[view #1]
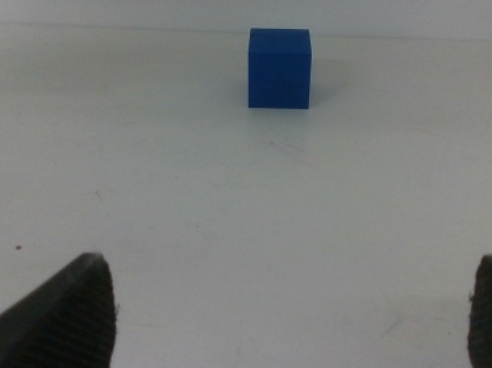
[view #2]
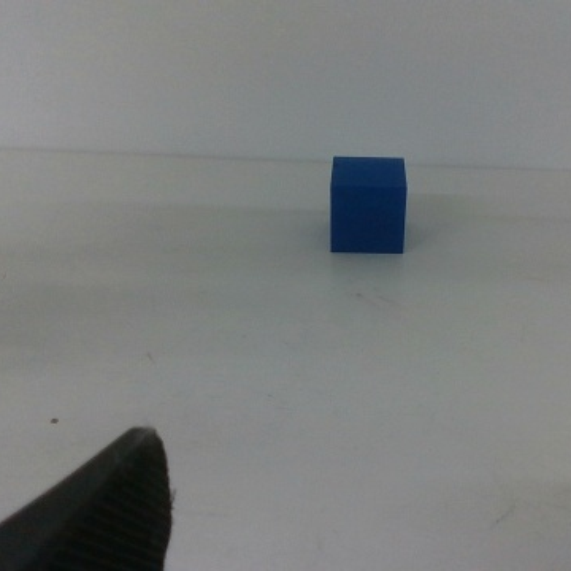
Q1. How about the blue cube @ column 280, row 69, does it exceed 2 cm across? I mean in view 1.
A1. yes

